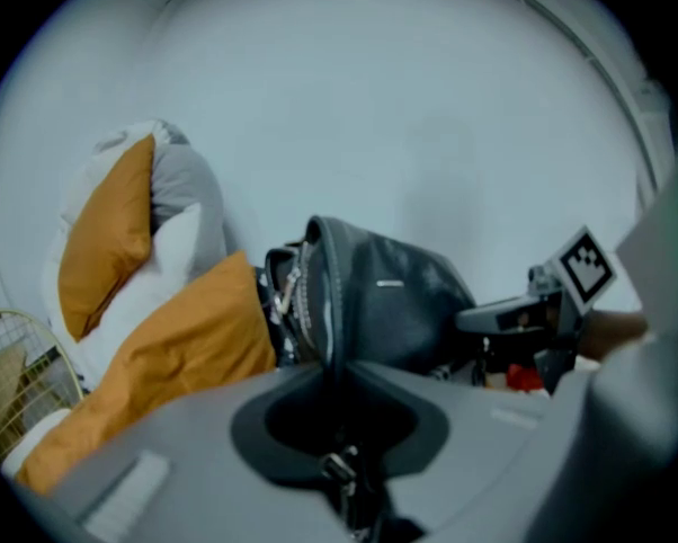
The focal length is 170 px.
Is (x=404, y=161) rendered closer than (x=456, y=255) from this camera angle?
Yes

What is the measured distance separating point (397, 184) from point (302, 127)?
0.348 meters

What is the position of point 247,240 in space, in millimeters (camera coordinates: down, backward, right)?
(-116, -575, -336)

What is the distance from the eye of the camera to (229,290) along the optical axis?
0.280 m

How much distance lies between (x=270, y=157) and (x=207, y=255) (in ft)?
1.286

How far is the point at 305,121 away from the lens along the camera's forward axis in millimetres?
435

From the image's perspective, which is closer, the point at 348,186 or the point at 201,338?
the point at 201,338

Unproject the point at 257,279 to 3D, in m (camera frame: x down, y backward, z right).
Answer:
(0.028, -0.561, -0.287)

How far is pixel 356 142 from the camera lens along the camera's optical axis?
45.0cm

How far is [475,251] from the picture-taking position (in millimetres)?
510

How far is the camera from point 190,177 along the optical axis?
262 millimetres

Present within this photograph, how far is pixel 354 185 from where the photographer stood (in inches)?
19.40

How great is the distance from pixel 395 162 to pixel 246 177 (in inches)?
19.35

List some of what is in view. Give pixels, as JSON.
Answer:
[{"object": "backpack", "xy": [389, 306]}]

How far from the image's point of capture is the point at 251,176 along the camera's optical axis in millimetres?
498

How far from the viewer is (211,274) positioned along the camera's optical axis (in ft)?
0.901

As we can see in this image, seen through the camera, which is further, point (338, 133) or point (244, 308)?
point (338, 133)

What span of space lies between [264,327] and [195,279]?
0.195 metres
